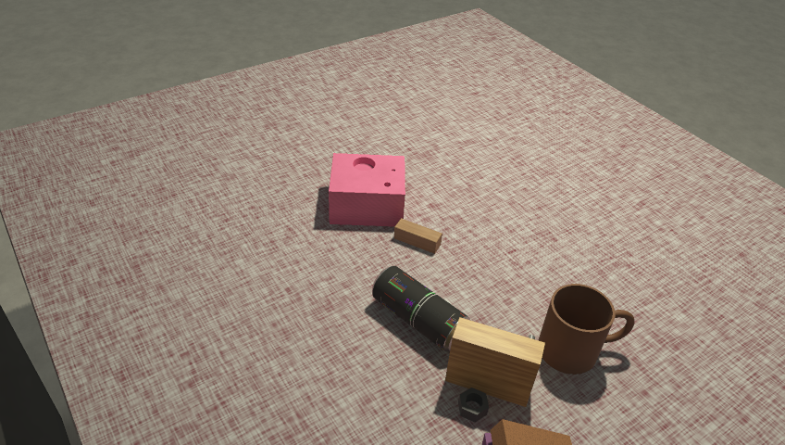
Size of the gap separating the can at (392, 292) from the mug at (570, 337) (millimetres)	91
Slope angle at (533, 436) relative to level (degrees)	24
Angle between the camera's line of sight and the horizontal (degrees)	42
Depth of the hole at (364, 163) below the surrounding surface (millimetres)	12
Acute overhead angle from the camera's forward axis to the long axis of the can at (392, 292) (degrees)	50
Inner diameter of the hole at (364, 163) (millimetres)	35
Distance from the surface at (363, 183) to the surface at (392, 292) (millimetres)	206
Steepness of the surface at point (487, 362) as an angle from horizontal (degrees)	90
